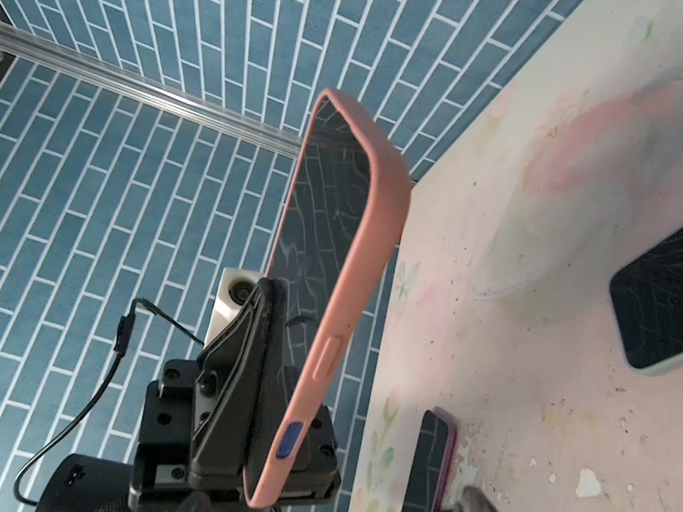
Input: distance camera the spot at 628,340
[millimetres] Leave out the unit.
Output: 274
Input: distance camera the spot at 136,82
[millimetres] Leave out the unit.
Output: 826
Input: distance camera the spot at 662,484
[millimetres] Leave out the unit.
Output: 235
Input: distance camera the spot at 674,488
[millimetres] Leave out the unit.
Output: 229
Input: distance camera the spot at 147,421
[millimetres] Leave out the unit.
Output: 184
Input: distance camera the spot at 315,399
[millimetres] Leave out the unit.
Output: 124
